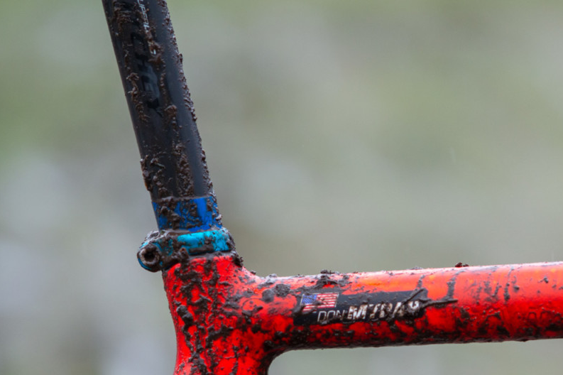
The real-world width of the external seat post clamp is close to 3.1 centimetres.
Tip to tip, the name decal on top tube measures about 6.0 centimetres.
